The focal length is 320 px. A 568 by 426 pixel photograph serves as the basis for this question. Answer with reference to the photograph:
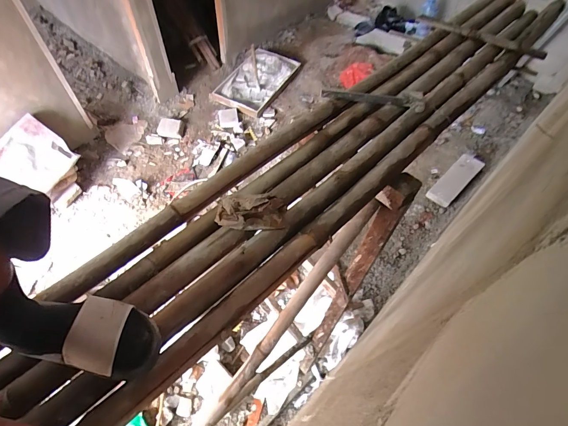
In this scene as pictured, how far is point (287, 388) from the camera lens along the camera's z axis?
1.985 meters

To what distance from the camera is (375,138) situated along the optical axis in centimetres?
86.3

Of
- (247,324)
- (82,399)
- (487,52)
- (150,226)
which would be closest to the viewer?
(82,399)

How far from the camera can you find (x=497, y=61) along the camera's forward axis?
3.471ft

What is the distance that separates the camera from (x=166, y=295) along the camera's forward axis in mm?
580

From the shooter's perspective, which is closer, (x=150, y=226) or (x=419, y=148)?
(x=150, y=226)

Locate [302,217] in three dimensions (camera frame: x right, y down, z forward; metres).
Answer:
(0.036, 0.009, 0.690)

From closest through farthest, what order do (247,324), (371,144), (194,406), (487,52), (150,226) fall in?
(150,226)
(371,144)
(487,52)
(194,406)
(247,324)

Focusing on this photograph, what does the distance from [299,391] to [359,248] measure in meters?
1.330

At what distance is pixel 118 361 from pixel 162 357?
0.073m

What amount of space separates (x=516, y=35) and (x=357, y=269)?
965mm

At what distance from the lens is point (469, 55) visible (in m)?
1.111

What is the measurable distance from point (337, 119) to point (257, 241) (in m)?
0.444

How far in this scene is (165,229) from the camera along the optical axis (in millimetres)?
645

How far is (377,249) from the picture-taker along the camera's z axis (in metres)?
1.021

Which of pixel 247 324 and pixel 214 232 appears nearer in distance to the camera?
pixel 214 232

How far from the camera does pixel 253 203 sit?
0.602 metres

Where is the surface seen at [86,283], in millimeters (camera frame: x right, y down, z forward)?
(-367, 132, 569)

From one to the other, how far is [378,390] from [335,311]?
743mm

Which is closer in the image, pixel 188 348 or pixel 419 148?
pixel 188 348

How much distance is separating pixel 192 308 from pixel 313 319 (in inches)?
72.44

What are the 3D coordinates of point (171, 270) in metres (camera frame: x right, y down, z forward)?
(-0.215, 0.109, 0.596)

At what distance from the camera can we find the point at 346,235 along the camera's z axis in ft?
2.970
